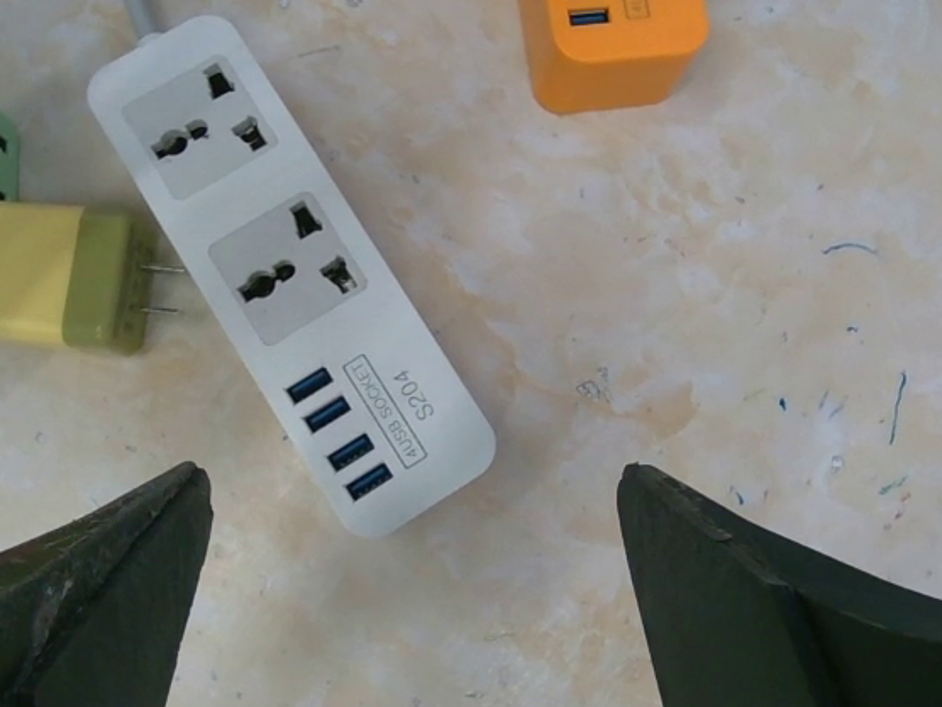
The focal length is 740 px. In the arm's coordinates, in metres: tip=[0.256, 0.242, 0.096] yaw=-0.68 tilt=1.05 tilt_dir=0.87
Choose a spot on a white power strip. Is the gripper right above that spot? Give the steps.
White power strip: pixel (371, 402)
Spot straight below the gripper: (414, 486)
Error right in the image: about -0.012 m
Error up in the image: about 0.023 m
Image right, in the arm's axes = (cos(yaw), sin(yaw)) = (cos(-0.68), sin(-0.68)) = (0.778, -0.629)
Image up, in the arm's axes = (-sin(yaw), cos(yaw)) = (0.629, 0.778)
Move = error right * image right + error up * image up = -0.012 * (0.778, -0.629) + 0.023 * (0.629, 0.778) = (0.005, 0.025) m
New position = tip + move = (0.256, 0.242) + (0.005, 0.025) = (0.261, 0.267) m
Length of the move = sqrt(0.005^2 + 0.025^2) = 0.025 m
Lined up (within 0.02 m)? 0.025 >= 0.02, so no
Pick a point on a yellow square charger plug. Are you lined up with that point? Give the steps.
Yellow square charger plug: pixel (56, 267)
Spot straight below the gripper: (414, 486)
Error right in the image: about -0.103 m
Error up in the image: about 0.061 m
Image right, in the arm's axes = (cos(yaw), sin(yaw)) = (cos(-0.68), sin(-0.68)) = (0.778, -0.629)
Image up, in the arm's axes = (-sin(yaw), cos(yaw)) = (0.629, 0.778)
Move = error right * image right + error up * image up = -0.103 * (0.778, -0.629) + 0.061 * (0.629, 0.778) = (-0.042, 0.112) m
New position = tip + move = (0.256, 0.242) + (-0.042, 0.112) = (0.214, 0.354) m
Length of the move = sqrt((-0.042)^2 + 0.112^2) = 0.120 m
Lined up (within 0.02 m)? 0.120 >= 0.02, so no
